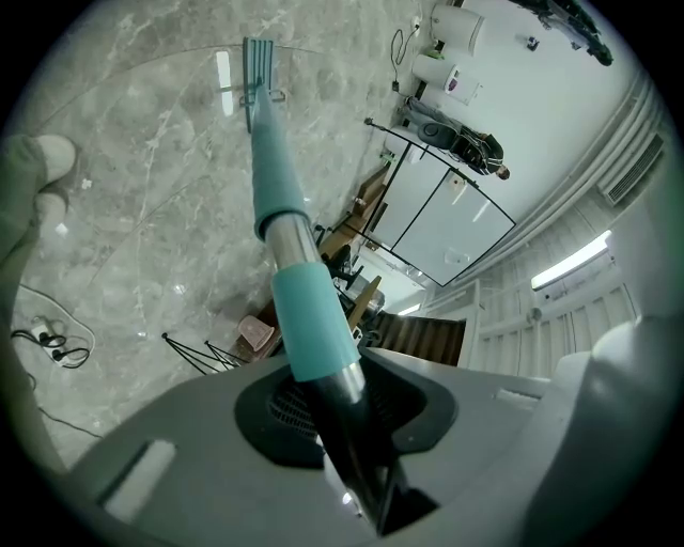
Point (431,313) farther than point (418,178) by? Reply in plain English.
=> Around 113.9 cm deeper.
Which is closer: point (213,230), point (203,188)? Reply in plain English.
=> Point (203,188) is the nearer one.
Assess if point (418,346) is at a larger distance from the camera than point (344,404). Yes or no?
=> Yes
